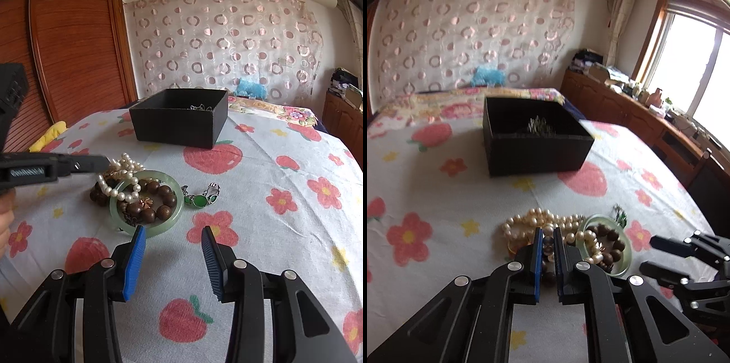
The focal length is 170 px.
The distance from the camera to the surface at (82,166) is 6 inches.
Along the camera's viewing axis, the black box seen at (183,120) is 9 inches out.
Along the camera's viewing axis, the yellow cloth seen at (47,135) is 20 inches out.
